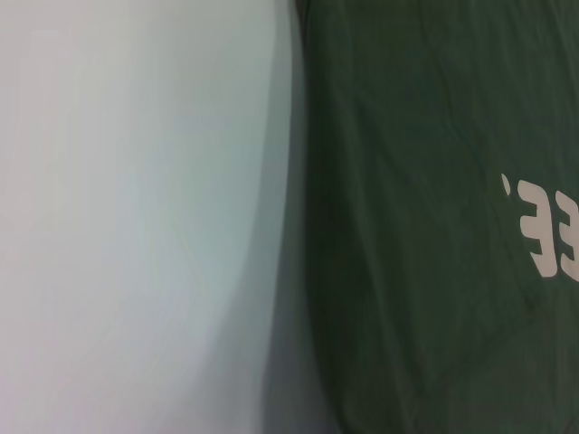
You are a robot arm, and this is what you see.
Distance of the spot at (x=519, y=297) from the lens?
About 281 mm
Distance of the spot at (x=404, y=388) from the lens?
About 214 mm
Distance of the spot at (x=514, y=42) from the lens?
About 333 mm
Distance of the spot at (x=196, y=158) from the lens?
About 182 mm
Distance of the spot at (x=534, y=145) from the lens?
About 324 mm
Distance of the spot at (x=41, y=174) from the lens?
About 151 mm
